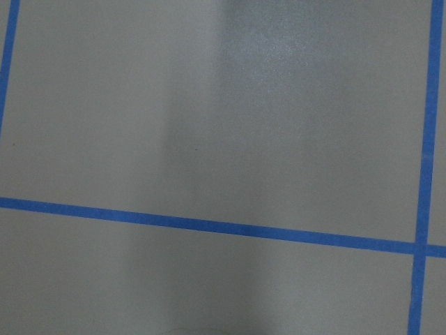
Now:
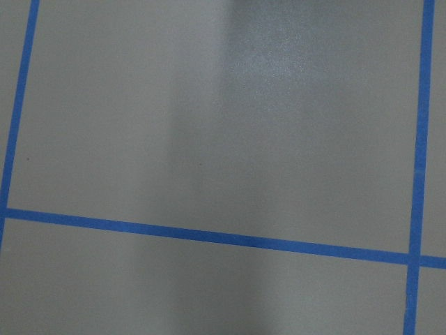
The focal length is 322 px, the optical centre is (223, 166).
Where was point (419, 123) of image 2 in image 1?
[428, 105]
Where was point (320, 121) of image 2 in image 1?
[323, 103]
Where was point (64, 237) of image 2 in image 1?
[53, 227]
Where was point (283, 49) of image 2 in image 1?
[284, 26]
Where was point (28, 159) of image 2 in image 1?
[13, 144]
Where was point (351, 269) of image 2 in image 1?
[354, 258]
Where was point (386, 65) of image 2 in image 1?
[393, 43]
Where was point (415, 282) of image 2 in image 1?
[421, 272]
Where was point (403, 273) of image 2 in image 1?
[408, 263]
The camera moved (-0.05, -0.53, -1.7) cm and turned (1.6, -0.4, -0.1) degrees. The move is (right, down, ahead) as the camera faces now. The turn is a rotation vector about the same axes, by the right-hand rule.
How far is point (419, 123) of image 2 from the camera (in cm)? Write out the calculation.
Match in image 1: (428, 105)
Lens distortion: small
Without the rotation = (428, 105) rotated by (-1.6, 0.4, 0.1) degrees = (430, 114)
Disparity in x = 430 - 419 = 11 px
Pixels from centre = 430 - 223 = 207 px
Depth = (focal length * move right - pixels from centre * move ahead) / disparity = (322 * (-0.05) - 207 * (-1.7)) / 11 = (-16.1 - (-351.9)) / 11 = 335.8 / 11 = 30.5 cm
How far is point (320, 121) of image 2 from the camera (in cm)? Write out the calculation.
Match in image 1: (323, 103)
Lens distortion: small
Without the rotation = (323, 103) rotated by (-1.6, 0.4, 0.1) degrees = (325, 112)
Disparity in y = 112 - 121 = -9 px, too small to triangulate
Depth: about 30.9 cm
